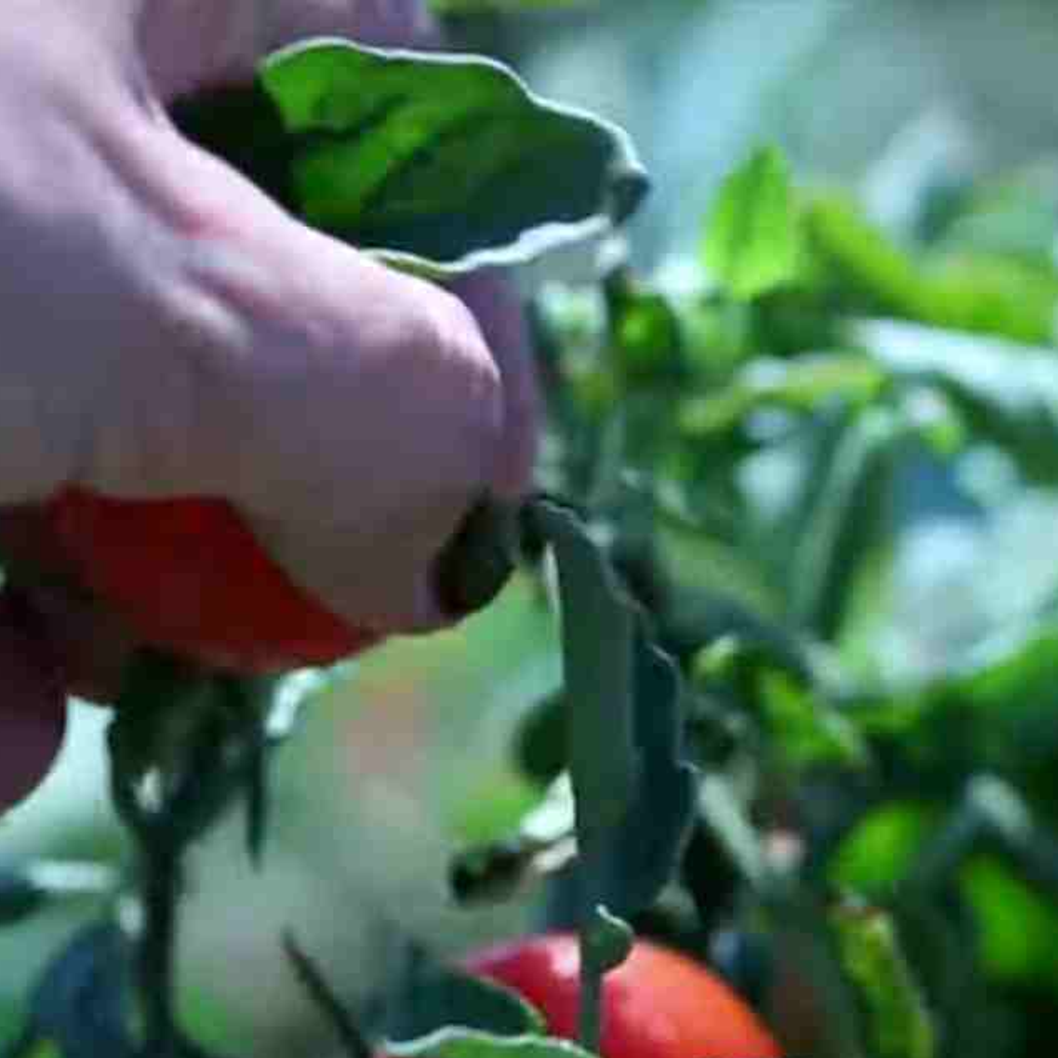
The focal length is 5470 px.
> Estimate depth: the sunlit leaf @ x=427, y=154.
The depth of the sunlit leaf @ x=427, y=154 is 51.5 cm.
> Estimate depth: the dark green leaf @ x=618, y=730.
The depth of the dark green leaf @ x=618, y=730 is 49.9 cm.
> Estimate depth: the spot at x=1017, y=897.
The depth of the spot at x=1017, y=897 is 65.3 cm.
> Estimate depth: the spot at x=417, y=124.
The depth of the spot at x=417, y=124 is 51.4 cm.
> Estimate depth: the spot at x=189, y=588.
The depth of the spot at x=189, y=588 is 53.0 cm.
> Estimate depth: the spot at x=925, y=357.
The depth of the spot at x=925, y=357 is 64.9 cm.
